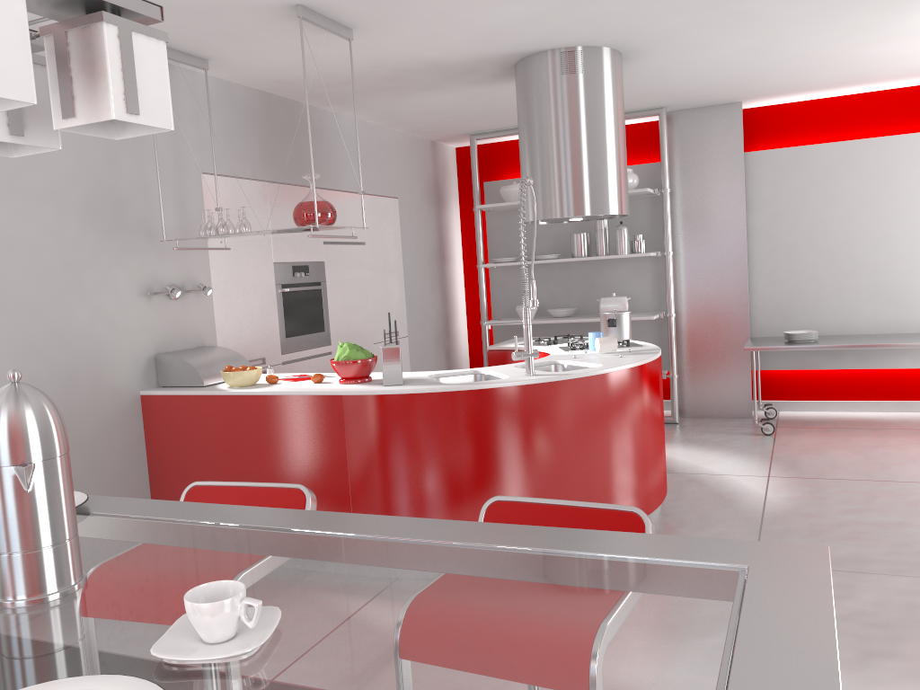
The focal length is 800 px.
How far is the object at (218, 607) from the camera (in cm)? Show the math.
Endpoints: (184, 605), (262, 605)
Physical size ≈ 8.1 cm
Apparent size = 262 − 184 = 78 px
Depth = focal length × physical size / apparent size = 800 × 8.1 / 78 = 83.1 cm
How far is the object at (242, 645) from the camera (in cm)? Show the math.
Endpoints: (153, 645), (273, 632)
Physical size ≈ 12.8 cm
Apparent size = √((273 − 153)² + (645 − 632)²) = 121 px
Depth = focal length × physical size / apparent size = 800 × 12.8 / 121 = 84.6 cm
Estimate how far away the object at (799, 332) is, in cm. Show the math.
Endpoints: (784, 331), (818, 333)
Physical size ≈ 26.0 cm
Apparent size = √((818 − 784)² + (333 − 331)²) = 34 px
Depth = focal length × physical size / apparent size = 800 × 26.0 / 34 = 611.8 cm
